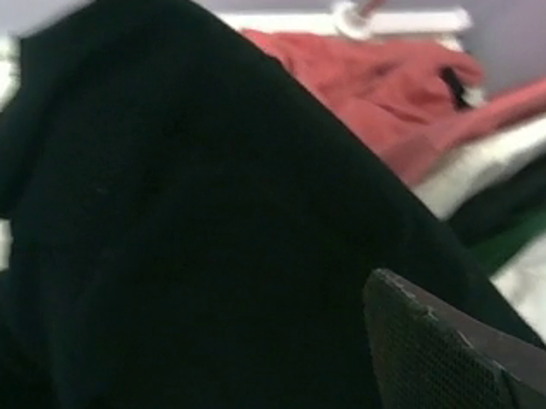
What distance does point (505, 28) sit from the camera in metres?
0.941

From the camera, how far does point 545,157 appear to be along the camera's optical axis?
444 mm

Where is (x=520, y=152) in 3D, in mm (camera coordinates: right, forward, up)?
(146, 420, 31)

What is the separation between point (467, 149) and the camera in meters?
0.432

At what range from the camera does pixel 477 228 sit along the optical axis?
0.444m

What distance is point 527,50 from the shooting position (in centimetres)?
91.8

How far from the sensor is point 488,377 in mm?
90

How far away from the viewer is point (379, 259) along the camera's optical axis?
0.745 feet

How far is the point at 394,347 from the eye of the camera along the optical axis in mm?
130

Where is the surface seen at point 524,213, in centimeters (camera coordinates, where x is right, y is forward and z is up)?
(15.4, 43.8, -0.6)

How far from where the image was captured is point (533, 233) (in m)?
0.449
